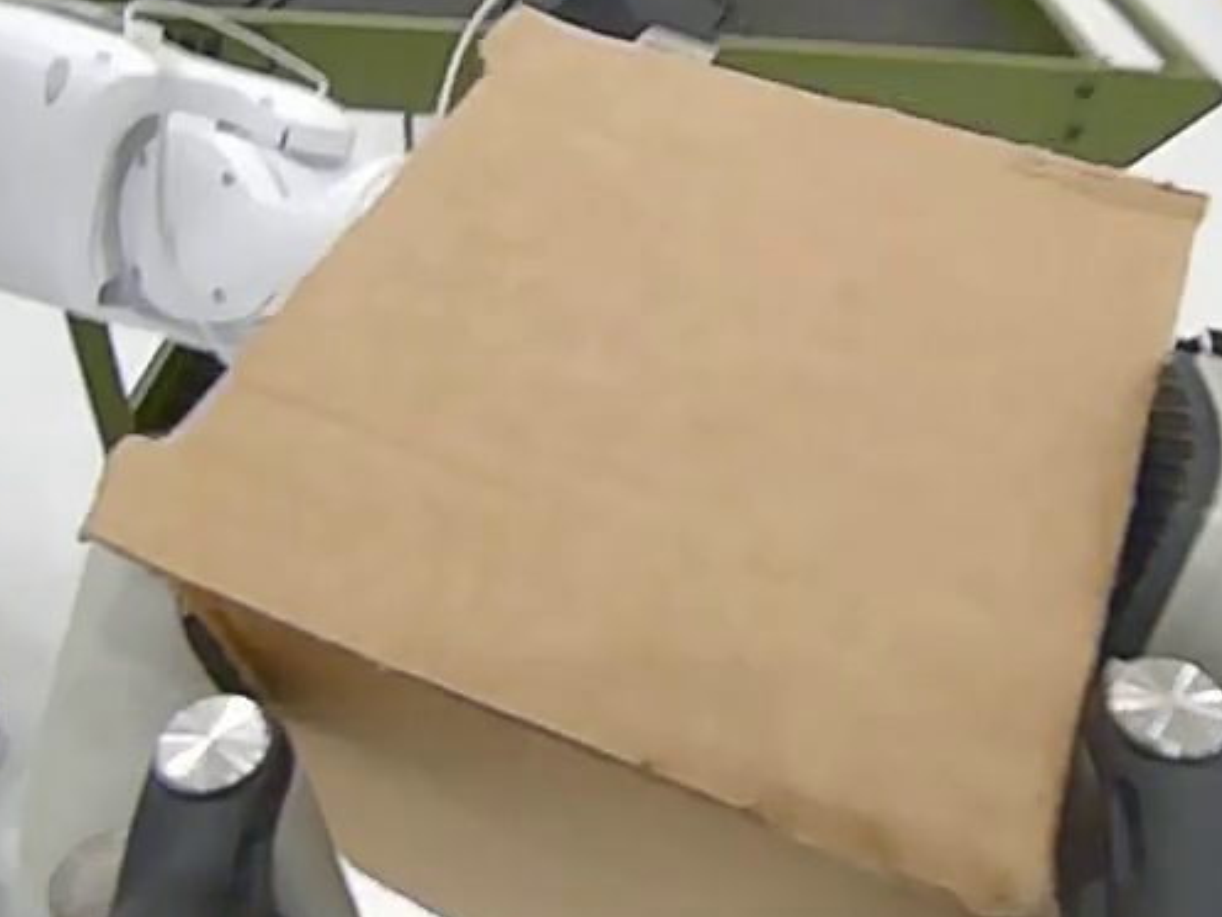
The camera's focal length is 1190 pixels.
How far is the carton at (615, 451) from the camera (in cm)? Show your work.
Physical span ≈ 7.9 cm
Edge pixels: (302, 286), (1082, 697)
Apparent span = sqrt((1082 - 302)^2 + (697 - 286)^2) = 882 px
Distance from the camera = focal length * physical span / apparent span = 1190 * 7.9 / 882 = 10.7 cm
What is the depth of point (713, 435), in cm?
10.2
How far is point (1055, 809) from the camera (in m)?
0.084
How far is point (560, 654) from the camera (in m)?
0.090
